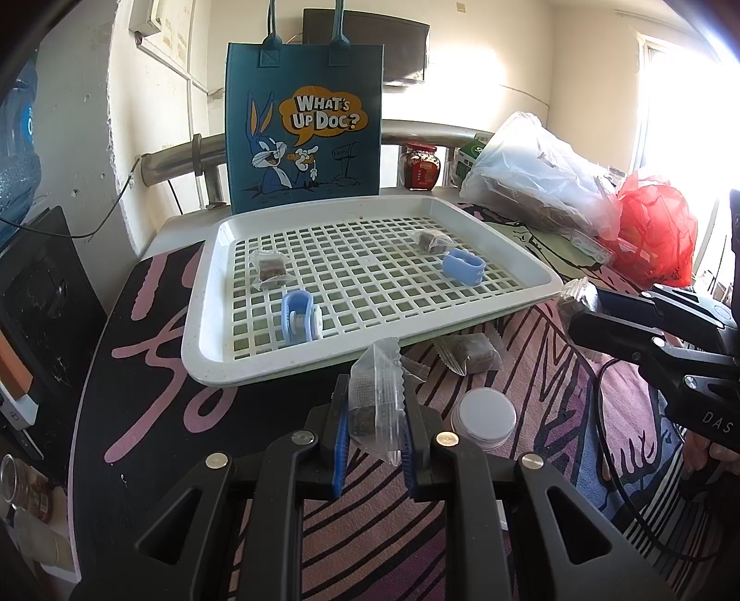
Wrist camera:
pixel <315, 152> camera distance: 0.405 meters
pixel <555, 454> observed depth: 0.133 meters
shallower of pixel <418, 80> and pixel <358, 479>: pixel <358, 479>
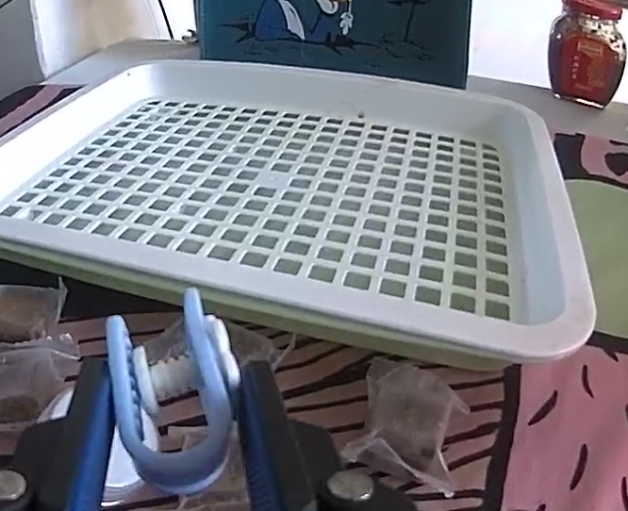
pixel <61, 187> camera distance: 0.309 meters
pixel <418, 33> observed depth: 0.483 meters
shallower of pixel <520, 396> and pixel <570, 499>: pixel <570, 499>
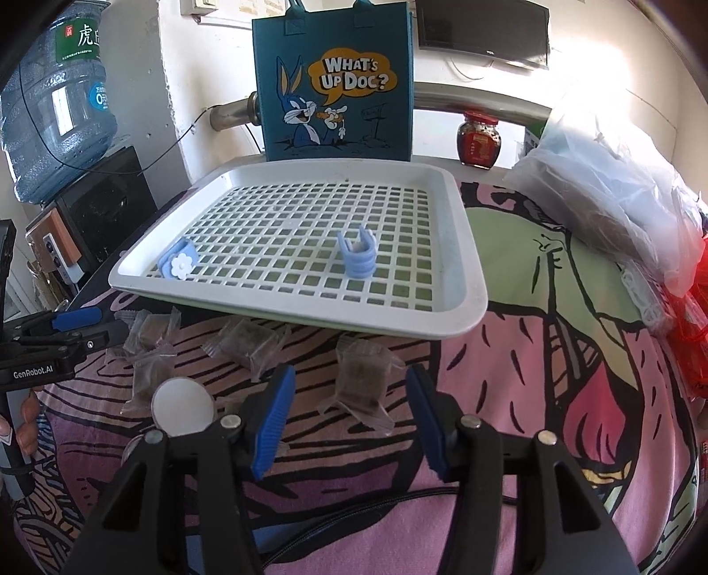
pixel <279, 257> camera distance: 0.216 meters
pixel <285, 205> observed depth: 0.284 meters
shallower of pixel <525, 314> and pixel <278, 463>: pixel <278, 463>
